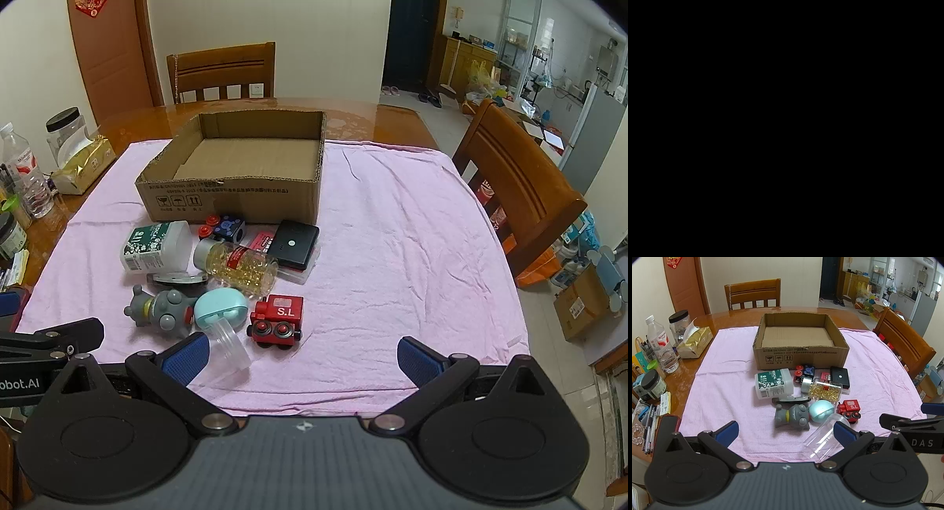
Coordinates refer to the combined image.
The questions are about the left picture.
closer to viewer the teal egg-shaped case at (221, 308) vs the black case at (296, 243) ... the teal egg-shaped case
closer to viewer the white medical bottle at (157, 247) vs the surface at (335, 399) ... the surface at (335, 399)
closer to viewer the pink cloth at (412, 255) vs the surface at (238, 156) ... the pink cloth at (412, 255)
